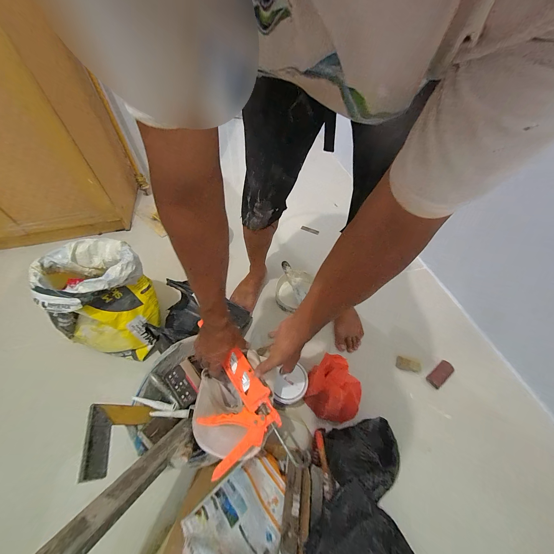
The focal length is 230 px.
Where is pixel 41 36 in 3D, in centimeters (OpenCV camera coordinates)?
(-93.3, -95.5, 92.6)

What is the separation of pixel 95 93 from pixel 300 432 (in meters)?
1.788

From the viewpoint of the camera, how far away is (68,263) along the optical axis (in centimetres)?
68.6

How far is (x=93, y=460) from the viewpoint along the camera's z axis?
0.410m

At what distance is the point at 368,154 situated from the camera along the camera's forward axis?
56.1cm

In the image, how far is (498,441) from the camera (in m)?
0.684

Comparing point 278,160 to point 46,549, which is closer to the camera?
point 46,549

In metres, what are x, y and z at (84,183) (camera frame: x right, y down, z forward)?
(-0.840, -0.410, 1.020)

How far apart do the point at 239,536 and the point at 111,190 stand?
4.581 feet

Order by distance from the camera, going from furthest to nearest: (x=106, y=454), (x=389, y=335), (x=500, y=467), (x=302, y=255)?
(x=302, y=255) > (x=389, y=335) > (x=500, y=467) > (x=106, y=454)

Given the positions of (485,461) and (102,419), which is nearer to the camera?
(102,419)

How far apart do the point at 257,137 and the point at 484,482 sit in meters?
1.127

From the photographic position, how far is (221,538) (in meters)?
0.435

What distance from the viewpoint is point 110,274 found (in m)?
0.642

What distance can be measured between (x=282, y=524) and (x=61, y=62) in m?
1.802

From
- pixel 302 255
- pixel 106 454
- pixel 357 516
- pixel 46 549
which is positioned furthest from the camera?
pixel 302 255

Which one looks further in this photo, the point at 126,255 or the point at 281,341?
the point at 126,255

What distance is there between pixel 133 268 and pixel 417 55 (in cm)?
73.8

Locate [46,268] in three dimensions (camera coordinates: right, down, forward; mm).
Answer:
(-662, -24, 672)

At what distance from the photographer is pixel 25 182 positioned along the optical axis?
0.952 meters

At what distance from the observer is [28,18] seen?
2.855 feet

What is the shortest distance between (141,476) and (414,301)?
108.6 cm

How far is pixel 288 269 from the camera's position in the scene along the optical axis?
95.3 centimetres
